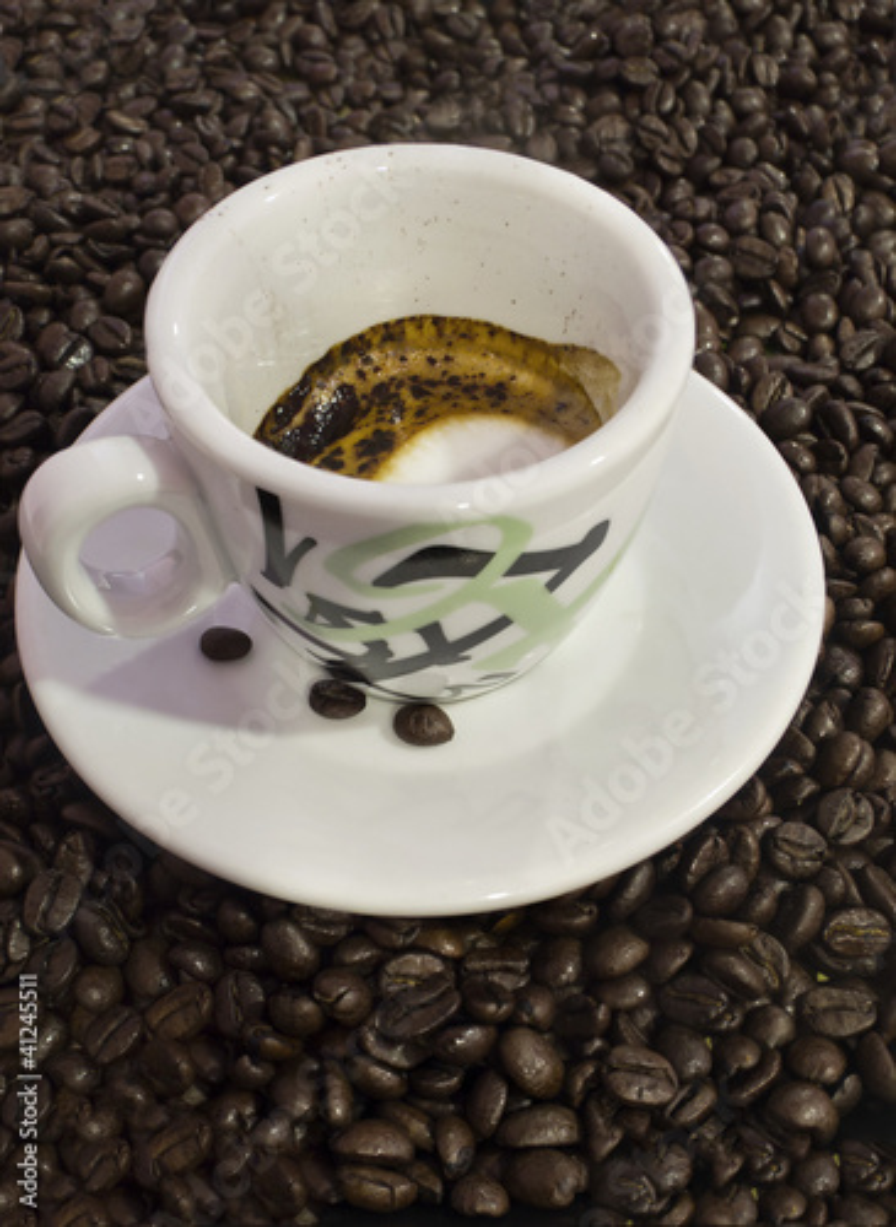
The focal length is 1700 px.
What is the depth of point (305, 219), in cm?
24.4
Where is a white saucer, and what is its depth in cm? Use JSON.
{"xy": [511, 744], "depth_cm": 25.1}
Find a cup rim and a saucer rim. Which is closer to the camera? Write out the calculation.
Cup rim: at (416, 496), depth ≈ 20.9 cm
Saucer rim: at (430, 889), depth ≈ 23.6 cm
Comparison: 20.9 < 23.6
Closer to the camera: cup rim
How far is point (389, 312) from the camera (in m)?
0.268
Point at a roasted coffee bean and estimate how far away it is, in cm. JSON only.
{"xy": [418, 1009], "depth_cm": 26.7}
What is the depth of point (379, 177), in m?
0.246
